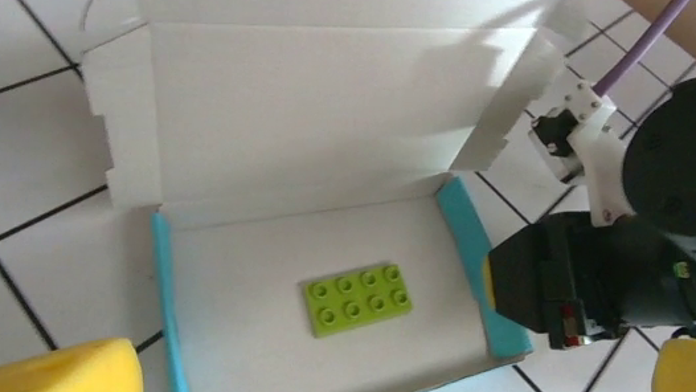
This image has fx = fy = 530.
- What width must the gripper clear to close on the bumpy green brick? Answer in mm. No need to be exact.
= 33
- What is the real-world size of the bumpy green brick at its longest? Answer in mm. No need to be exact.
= 64
